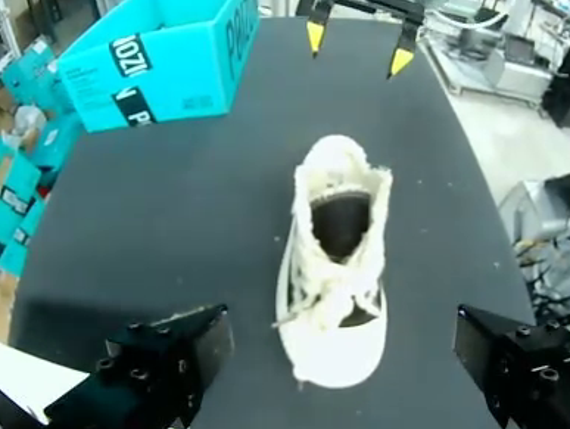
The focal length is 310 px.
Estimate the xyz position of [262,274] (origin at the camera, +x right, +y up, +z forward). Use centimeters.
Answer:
(-2.4, -6.3, 32.3)

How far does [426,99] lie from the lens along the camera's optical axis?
48.3cm

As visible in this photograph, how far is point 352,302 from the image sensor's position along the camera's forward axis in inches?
9.19

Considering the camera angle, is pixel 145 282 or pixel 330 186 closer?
pixel 145 282

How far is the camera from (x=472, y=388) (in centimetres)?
23.7

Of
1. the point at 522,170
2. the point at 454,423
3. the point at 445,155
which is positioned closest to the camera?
the point at 454,423

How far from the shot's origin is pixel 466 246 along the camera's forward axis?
32.5 centimetres

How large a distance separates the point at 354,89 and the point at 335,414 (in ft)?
1.58

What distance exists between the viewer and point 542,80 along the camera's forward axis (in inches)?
55.81

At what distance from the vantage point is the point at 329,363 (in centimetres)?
23.2

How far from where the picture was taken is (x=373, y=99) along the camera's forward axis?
1.571 ft

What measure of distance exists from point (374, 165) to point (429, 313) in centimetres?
20.4

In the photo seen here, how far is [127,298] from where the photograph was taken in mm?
312

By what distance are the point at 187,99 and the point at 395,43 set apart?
1.601ft

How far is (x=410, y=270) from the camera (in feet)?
1.03

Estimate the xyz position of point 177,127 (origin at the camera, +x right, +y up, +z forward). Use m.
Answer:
(-0.172, 0.132, 0.455)

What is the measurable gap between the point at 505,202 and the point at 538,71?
129.6cm

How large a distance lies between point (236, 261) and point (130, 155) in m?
0.25

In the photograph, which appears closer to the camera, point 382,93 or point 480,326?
point 480,326

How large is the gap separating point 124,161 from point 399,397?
1.524ft

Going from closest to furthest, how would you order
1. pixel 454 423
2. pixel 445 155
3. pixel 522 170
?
1. pixel 454 423
2. pixel 445 155
3. pixel 522 170

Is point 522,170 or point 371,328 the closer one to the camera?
point 371,328

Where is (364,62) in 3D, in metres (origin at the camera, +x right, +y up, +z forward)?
(0.148, 0.301, 0.550)
